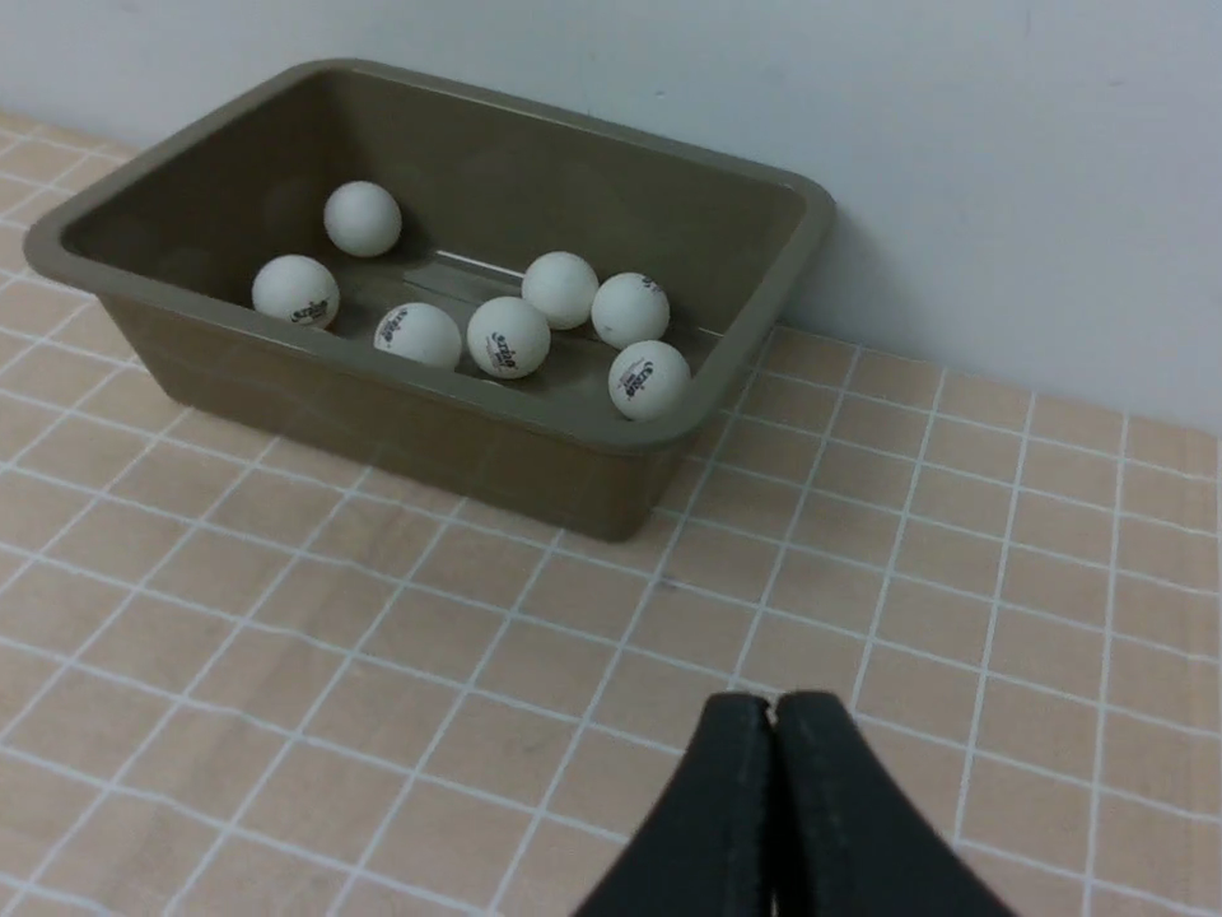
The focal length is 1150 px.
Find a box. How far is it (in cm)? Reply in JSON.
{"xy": [519, 180], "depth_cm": 61.5}
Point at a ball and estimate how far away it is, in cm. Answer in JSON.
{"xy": [508, 333], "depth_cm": 55.2}
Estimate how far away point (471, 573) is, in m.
0.487
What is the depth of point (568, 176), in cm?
60.4
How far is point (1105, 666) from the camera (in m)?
0.480
